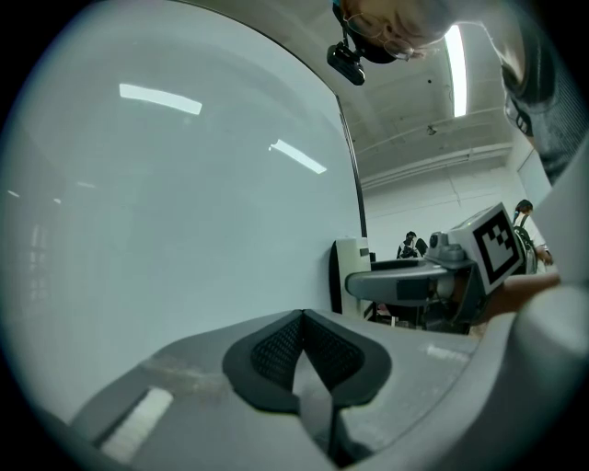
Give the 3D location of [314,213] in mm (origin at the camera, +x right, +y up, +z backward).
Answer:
(27, 33, -201)

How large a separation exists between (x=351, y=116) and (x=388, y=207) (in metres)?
2.155

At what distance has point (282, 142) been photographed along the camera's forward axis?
183 mm

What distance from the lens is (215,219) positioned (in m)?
0.117

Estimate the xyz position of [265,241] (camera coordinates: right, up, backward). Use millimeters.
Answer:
(-33, -6, -147)

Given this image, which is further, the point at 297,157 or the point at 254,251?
the point at 297,157

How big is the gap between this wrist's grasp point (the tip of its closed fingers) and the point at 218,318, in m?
0.081

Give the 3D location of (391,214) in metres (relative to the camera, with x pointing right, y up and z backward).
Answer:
(2.179, 0.493, -2.783)

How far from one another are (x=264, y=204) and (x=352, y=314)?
0.185 meters

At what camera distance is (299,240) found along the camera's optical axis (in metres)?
0.177

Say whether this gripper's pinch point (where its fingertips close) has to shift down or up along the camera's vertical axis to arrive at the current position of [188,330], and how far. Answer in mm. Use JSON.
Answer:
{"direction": "down", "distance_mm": 27}

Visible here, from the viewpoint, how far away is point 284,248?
16.1 centimetres

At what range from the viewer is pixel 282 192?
0.171m

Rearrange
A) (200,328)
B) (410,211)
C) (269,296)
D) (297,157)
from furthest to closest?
(410,211)
(297,157)
(269,296)
(200,328)

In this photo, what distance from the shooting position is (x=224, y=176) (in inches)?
4.96

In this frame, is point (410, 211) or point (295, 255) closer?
point (295, 255)

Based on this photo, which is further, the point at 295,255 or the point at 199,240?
the point at 295,255

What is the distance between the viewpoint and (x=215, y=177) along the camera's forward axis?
0.395 feet

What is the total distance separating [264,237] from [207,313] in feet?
0.302

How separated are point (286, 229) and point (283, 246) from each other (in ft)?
0.071

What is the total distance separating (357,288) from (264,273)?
11.4 centimetres

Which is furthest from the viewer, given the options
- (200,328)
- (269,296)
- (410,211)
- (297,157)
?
(410,211)

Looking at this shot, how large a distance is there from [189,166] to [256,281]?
132 millimetres

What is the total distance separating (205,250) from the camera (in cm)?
10.8

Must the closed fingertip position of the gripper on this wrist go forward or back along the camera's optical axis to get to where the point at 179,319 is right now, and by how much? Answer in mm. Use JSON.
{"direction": "back", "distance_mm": 26}

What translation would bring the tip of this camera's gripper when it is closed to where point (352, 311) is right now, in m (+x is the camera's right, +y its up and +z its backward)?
(0.070, -0.051, -0.061)

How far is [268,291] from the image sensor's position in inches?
5.54
